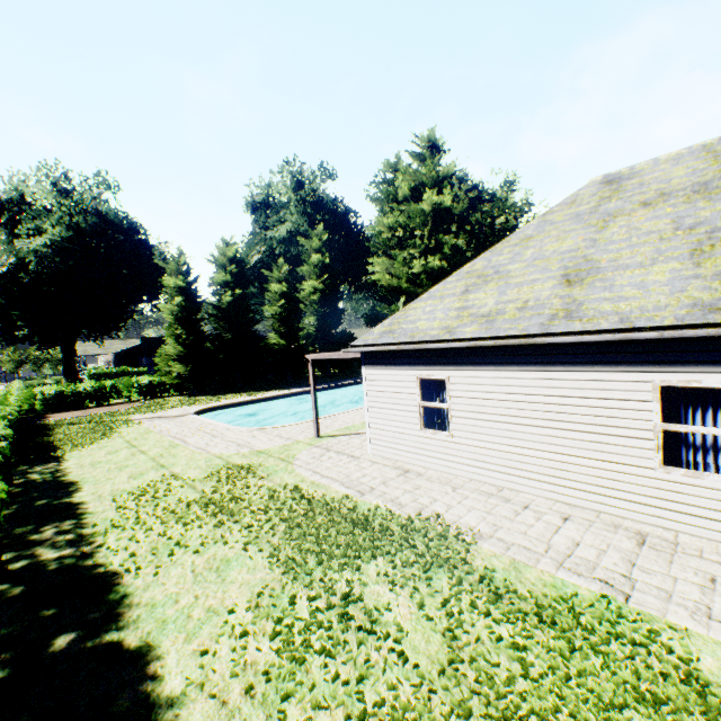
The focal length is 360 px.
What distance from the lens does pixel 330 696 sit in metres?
3.65

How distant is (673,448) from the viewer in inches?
247

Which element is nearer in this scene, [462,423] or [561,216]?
[462,423]

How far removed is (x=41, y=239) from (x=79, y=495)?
34627mm

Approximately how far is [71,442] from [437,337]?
1665 cm

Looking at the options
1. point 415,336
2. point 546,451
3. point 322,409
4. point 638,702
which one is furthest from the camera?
point 322,409

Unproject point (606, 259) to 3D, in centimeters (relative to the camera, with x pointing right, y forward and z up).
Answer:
(522, 765, 214)

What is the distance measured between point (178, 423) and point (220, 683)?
16891mm

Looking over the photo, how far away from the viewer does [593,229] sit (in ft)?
28.8

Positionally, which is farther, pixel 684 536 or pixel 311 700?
pixel 684 536

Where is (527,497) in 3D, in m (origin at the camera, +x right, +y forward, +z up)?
(3.55, 7.66, -2.91)

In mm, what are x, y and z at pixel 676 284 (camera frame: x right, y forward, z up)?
(5413, 6176, 1303)

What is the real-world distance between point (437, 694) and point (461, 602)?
1.35 m

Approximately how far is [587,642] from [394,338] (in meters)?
7.22

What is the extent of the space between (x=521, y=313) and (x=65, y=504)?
12.0m

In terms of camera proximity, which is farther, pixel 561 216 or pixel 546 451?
pixel 561 216

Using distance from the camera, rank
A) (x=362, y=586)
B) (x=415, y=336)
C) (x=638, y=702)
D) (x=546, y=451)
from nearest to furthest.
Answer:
1. (x=638, y=702)
2. (x=362, y=586)
3. (x=546, y=451)
4. (x=415, y=336)

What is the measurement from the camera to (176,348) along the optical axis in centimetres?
3019

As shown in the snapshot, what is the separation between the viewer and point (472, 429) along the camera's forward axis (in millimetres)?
8648

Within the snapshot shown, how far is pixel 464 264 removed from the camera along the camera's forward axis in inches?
1528

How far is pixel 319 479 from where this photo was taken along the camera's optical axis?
375 inches

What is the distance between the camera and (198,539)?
22.7 feet

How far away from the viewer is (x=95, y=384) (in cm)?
2823
